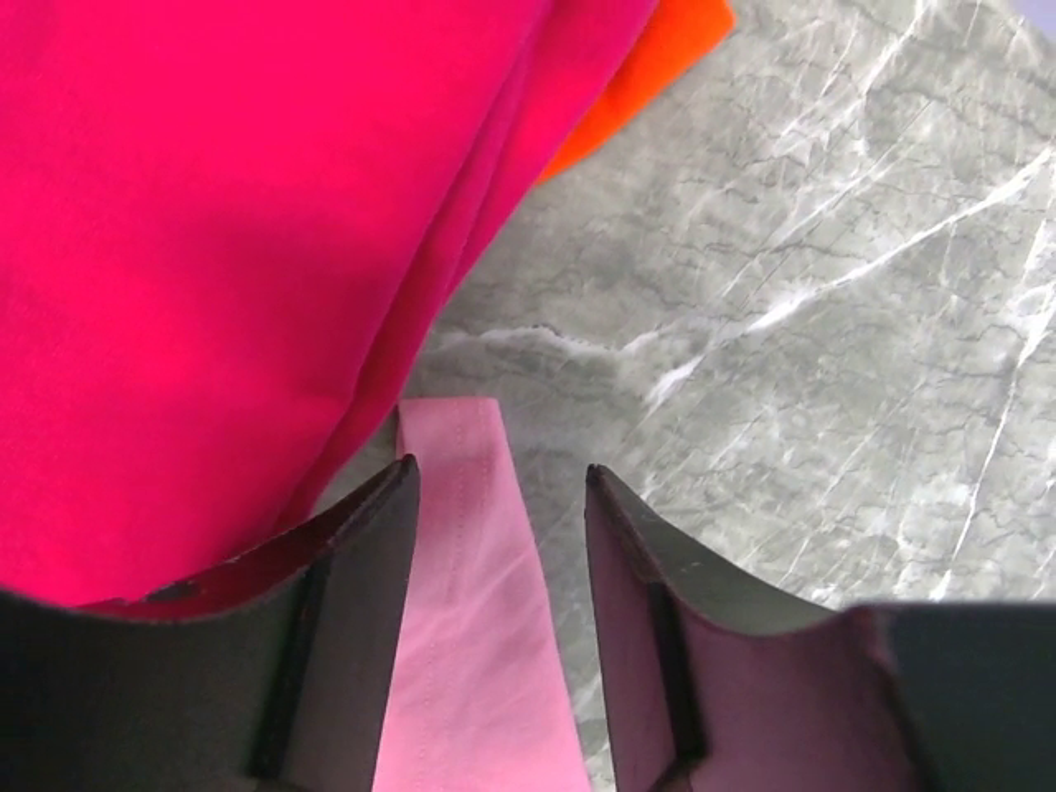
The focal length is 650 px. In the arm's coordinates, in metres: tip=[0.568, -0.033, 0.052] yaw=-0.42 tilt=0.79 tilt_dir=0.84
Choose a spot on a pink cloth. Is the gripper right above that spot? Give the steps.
Pink cloth: pixel (479, 716)
Going straight down, the gripper lands at: (473, 450)
Offset right in the picture ≈ 0.003 m
Offset up in the picture ≈ -0.085 m
Picture right, in the arm's axes = (cos(yaw), sin(yaw)) = (cos(-0.42), sin(-0.42)) = (0.913, -0.408)
Picture up, in the arm's axes = (-sin(yaw), cos(yaw)) = (0.408, 0.913)
Move = offset right × picture right + offset up × picture up = 0.003 × (0.913, -0.408) + (-0.085) × (0.408, 0.913) = (-0.032, -0.079) m
Goal = tip + move = (0.568, -0.033) + (-0.032, -0.079) = (0.536, -0.112) m
Distance to move = √((-0.032)² + (-0.079)²) = 0.085 m
Lined up (within 0.02 m)? 0.085 ≥ 0.02, so no
